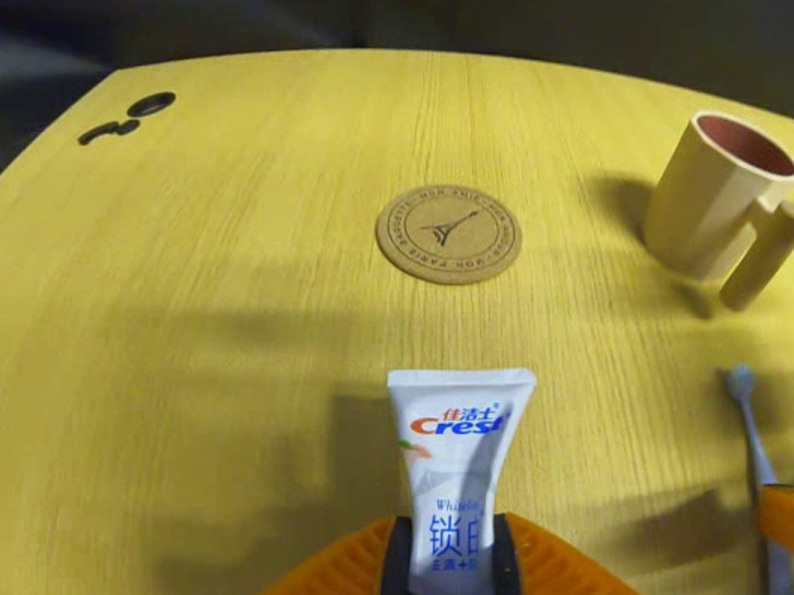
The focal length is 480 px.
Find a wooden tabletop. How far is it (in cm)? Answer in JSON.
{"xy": [127, 362], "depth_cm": 21.0}
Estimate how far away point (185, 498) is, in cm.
17.4
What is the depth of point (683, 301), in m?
0.29
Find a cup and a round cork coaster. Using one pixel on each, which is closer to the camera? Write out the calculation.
Cup: pixel (721, 197), depth ≈ 24.5 cm
Round cork coaster: pixel (448, 235), depth ≈ 29.7 cm
Depths: 24.5 < 29.7
Closer to the camera: cup
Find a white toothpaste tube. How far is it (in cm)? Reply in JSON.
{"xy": [457, 437], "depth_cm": 13.8}
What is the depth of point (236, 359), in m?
0.22
